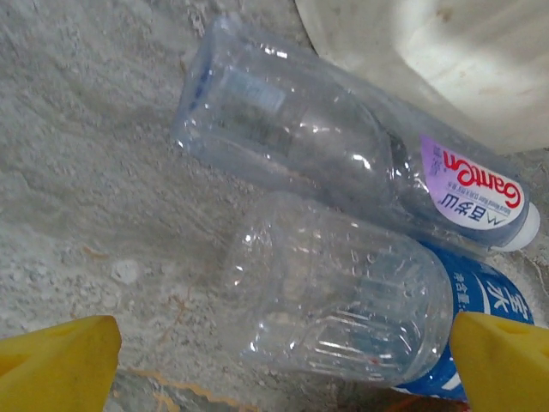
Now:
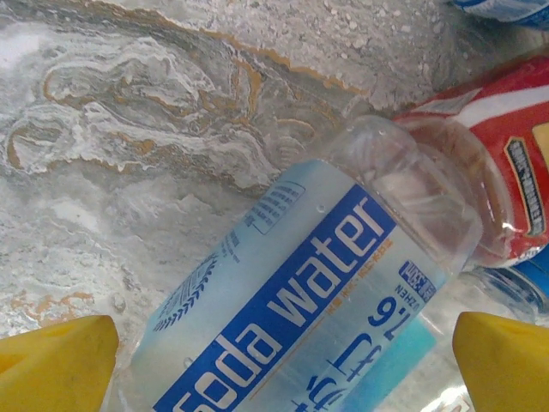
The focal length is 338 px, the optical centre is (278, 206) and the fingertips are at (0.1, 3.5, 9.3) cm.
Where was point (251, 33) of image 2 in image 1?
[178, 368]
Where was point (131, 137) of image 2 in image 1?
out of view
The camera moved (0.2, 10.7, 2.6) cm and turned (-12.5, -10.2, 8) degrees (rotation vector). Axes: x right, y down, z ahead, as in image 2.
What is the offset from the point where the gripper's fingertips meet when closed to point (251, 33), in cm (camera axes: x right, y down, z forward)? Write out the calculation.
Same point in image 1: (178, 368)
Lens distortion: small
Corrected for the turn = (178, 368) rotated by (12.5, 10.2, -8) degrees = (262, 288)
Shift in y = 288 - 33 = 255 px
Pixels from centre = 288 - 206 = 82 px
Depth = (focal length · move down - pixels from centre · move ahead) / shift = (338 · 10.7 - 82 · 2.6) / 255 = (3616.6 - 213.2) / 255 = 3403.4 / 255 = 13.3 cm
Right of the camera = (x - centre x) · depth / focal length = (251 - 278) · 13.3 / 338 = -1.1 cm
Down from the camera = (y - centre y) · depth / focal length = (33 - 206) · 13.3 / 338 = -6.8 cm
From the fingertips = (right, down, depth) - fingertips = (-1.1, -6.8, 13.3) - (0.1, 3.5, 9.3) = (-1.2, -10.3, 4.0) cm
If I closed now, would that point be between the fingertips? no
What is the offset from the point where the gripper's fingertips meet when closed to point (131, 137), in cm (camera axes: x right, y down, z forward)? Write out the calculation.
Same point in image 1: out of view, so can't triangulate
Depth by eye ≈ 12.7 cm
Right of the camera = (x - centre x) · depth / focal length = (131 - 278) · 12.7 / 338 = -5.5 cm
Down from the camera = (y - centre y) · depth / focal length = (137 - 206) · 12.7 / 338 = -2.6 cm
From the fingertips = (right, down, depth) - fingertips = (-5.5, -2.6, 12.7) - (0.1, 3.5, 9.3) = (-5.6, -6.1, 3.4) cm
If I closed now, would that point be between the fingertips? no
